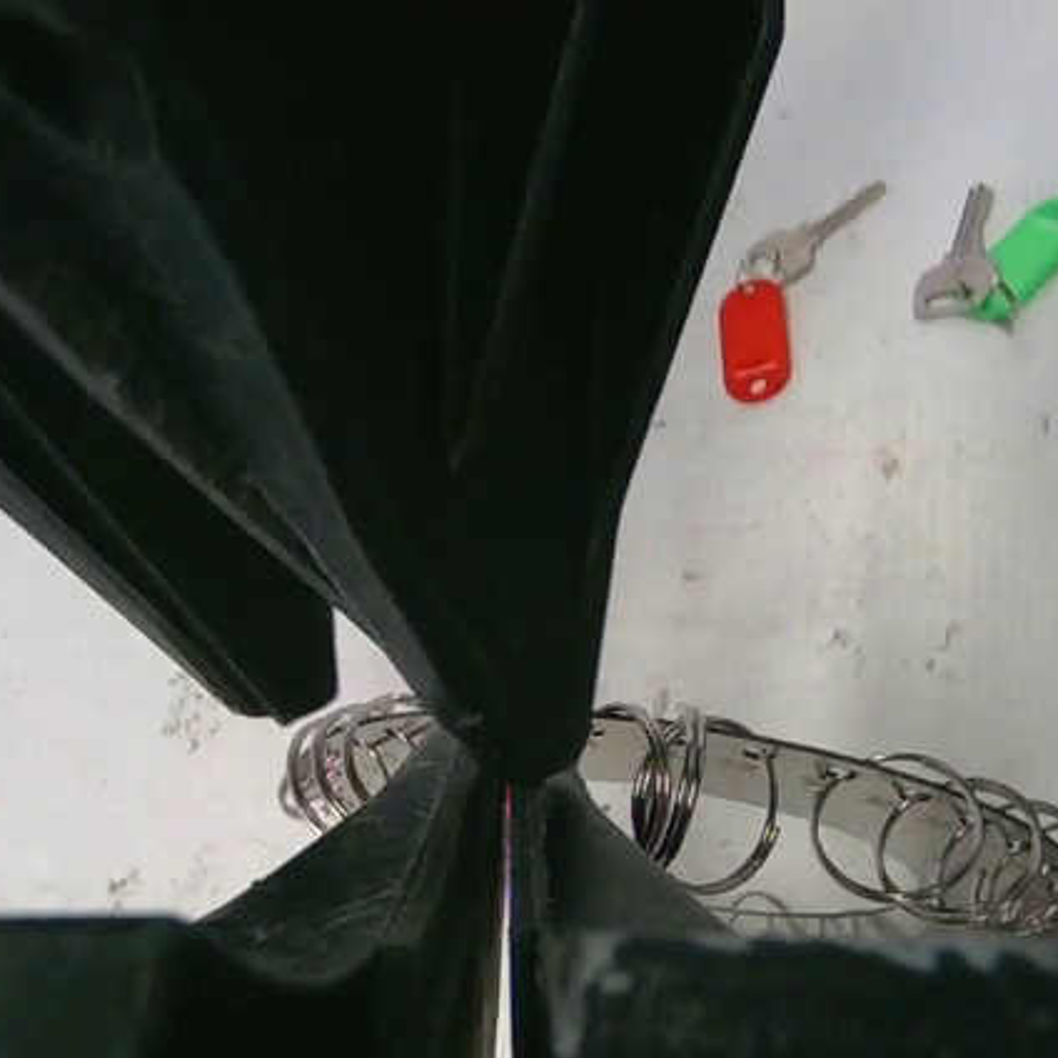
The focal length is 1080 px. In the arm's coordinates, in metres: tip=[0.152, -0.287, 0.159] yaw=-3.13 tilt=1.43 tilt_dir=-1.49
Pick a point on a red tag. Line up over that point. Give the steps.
Red tag: at (754, 310)
Spot straight below the gripper: (795, 960)
Gap right in the image ≈ 0.012 m (measured in the arm's xy plane; from this camera angle, the point appears left of the landing spot)
Gap up in the image ≈ 0.207 m
Image right, in the arm's axes = (cos(yaw), sin(yaw)) = (cos(-3.13), sin(-3.13)) = (-1.000, -0.012)
Image up, in the arm's axes = (-sin(yaw), cos(yaw)) = (0.012, -1.000)
Move = gap right × image right + gap up × image up = 0.012 × (-1.000, -0.012) + 0.207 × (0.012, -1.000) = (-0.010, -0.207) m
Goal = tip + move = (0.152, -0.287) + (-0.010, -0.207) = (0.142, -0.494) m
Length of the move = √((-0.010)² + (-0.207)²) = 0.207 m
Already lined up (within 0.02 m)? 0.207 ≥ 0.02, so no
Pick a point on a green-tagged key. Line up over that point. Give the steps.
Green-tagged key: at (1056, 225)
Spot straight below the gripper: (795, 960)
Gap right in the image ≈ 0.104 m
Gap up in the image ≈ 0.200 m
Image right, in the arm's axes = (cos(yaw), sin(yaw)) = (cos(-3.13), sin(-3.13)) = (-1.000, -0.012)
Image up, in the arm's axes = (-sin(yaw), cos(yaw)) = (0.012, -1.000)
Move = gap right × image right + gap up × image up = 0.104 × (-1.000, -0.012) + 0.200 × (0.012, -1.000) = (-0.102, -0.201) m
Goal = tip + move = (0.152, -0.287) + (-0.102, -0.201) = (0.050, -0.488) m
Length of the move = √((-0.102)² + (-0.201)²) = 0.225 m
Already lined up (within 0.02 m)? 0.225 ≥ 0.02, so no
